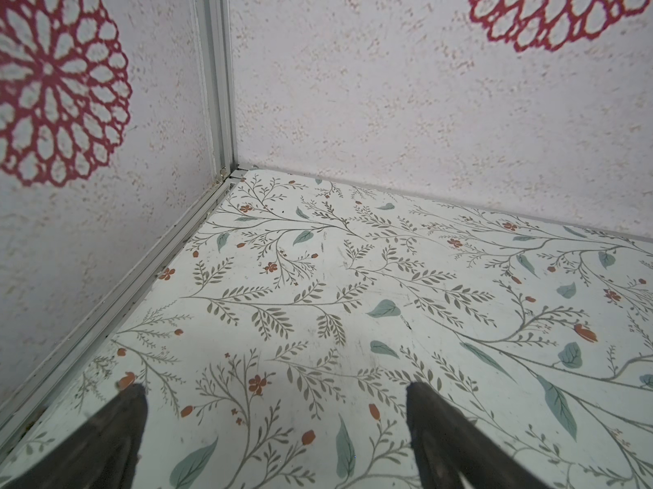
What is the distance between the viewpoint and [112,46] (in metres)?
0.228

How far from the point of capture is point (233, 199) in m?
0.367

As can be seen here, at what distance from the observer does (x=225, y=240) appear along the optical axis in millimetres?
307

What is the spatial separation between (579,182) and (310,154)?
1.212ft

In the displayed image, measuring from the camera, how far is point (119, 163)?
0.266m

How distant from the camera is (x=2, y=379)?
0.616 ft

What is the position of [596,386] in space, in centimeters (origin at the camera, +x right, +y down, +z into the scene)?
(20.2, 10.2, 25.2)

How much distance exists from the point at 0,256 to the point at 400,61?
1.502 feet

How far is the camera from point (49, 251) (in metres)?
0.208

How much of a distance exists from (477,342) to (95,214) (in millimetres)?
382

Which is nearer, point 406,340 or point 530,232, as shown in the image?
point 406,340

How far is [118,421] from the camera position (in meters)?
0.067

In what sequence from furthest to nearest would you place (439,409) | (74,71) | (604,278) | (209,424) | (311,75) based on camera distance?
1. (311,75)
2. (604,278)
3. (74,71)
4. (209,424)
5. (439,409)

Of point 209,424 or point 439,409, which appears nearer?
point 439,409

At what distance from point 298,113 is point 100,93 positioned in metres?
0.266

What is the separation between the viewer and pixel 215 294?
0.252 metres

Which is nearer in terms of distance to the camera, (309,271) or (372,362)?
(372,362)

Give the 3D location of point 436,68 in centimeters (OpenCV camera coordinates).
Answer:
(13.3, -20.7, 37.1)

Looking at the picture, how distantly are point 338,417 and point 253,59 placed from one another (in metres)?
0.431

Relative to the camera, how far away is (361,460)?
0.594 ft

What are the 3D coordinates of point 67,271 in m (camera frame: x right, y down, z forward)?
(-0.254, 0.025, 0.229)

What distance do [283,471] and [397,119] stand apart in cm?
40.6

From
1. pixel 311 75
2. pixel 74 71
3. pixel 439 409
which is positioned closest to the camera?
pixel 439 409
